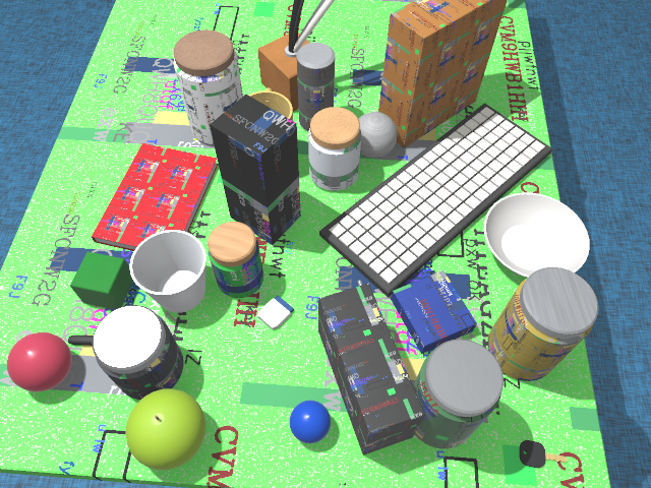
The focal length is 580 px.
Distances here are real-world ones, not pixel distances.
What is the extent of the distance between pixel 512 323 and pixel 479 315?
0.114m

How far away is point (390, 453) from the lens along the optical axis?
0.640 metres

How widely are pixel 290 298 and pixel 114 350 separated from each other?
0.229 meters

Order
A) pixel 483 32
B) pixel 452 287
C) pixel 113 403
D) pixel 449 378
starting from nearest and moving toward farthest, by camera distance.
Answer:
1. pixel 449 378
2. pixel 113 403
3. pixel 452 287
4. pixel 483 32

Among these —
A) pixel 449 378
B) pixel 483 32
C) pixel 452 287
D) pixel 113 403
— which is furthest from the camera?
pixel 483 32

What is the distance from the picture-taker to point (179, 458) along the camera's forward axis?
58.6 centimetres

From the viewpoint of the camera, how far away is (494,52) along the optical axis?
99.5 centimetres

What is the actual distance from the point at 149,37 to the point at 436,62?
1.742 ft

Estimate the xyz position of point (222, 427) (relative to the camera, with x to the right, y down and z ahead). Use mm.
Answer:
(-117, 208, 653)

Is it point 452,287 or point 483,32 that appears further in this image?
point 483,32

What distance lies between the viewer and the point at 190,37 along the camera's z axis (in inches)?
30.81

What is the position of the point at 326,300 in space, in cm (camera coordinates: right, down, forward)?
(0.1, 6.2, 63.4)

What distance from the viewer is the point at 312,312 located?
28.75 inches

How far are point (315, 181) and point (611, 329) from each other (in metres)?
1.267

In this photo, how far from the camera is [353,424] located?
0.643 metres

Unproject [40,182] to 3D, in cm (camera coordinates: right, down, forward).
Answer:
(-41.4, -8.9, 83.6)

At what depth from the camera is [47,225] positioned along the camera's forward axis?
79.6cm

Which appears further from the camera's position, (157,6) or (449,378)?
(157,6)

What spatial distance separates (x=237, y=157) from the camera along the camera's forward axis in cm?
66.1

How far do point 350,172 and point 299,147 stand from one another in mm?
114

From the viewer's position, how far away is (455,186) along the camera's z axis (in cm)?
81.8

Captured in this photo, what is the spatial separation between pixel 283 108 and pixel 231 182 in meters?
0.155
